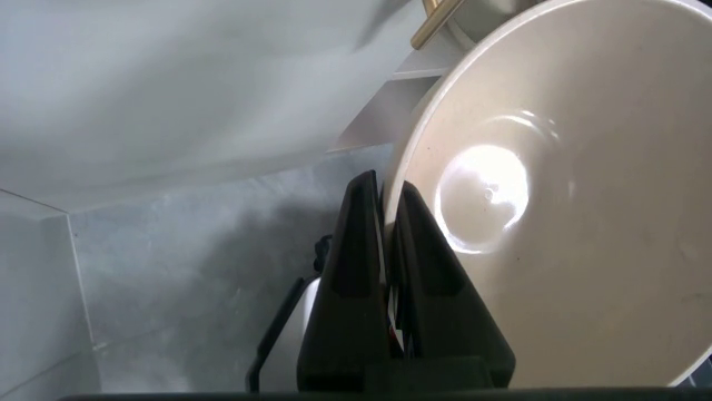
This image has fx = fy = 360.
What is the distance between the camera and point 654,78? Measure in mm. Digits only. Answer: 123
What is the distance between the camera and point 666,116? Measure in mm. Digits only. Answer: 131
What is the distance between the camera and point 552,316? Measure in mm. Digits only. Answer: 155
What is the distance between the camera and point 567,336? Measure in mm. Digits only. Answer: 149
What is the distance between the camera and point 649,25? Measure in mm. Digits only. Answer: 106
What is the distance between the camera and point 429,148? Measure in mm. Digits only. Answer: 137
